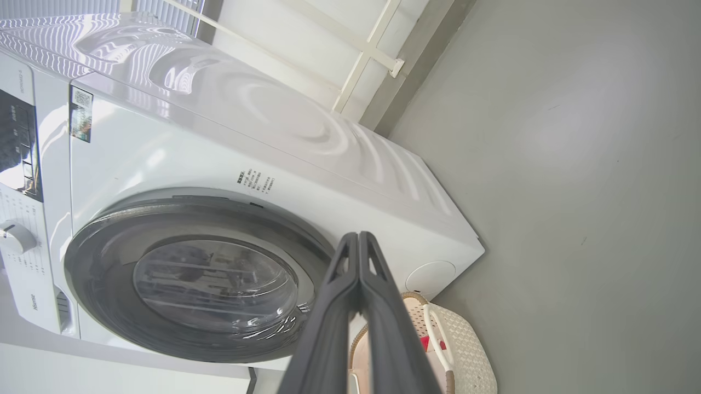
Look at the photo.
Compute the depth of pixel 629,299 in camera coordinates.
34.0 cm
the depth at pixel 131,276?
46.7 cm
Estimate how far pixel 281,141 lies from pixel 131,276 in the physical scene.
35.8 cm
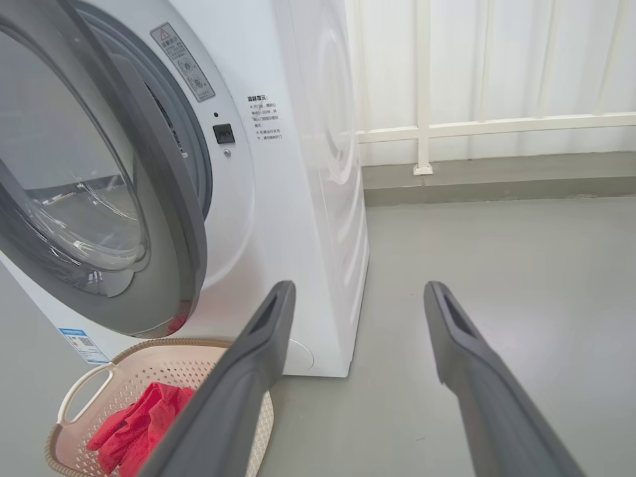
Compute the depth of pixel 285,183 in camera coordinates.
41.0 cm
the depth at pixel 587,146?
122.2 cm
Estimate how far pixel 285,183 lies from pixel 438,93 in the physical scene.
106.4 cm
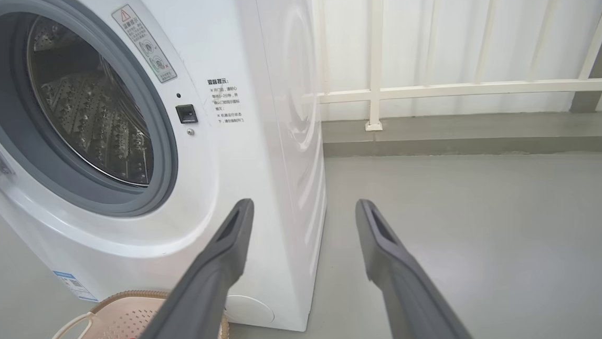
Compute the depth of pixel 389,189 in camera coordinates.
92.5 cm
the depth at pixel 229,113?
28.1 cm
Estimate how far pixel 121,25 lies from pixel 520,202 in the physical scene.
105.0 cm
